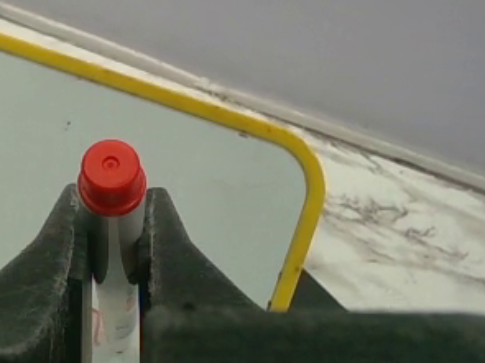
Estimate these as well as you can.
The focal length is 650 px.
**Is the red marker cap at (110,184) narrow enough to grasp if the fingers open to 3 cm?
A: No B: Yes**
B

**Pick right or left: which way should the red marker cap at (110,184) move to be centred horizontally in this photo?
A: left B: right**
B

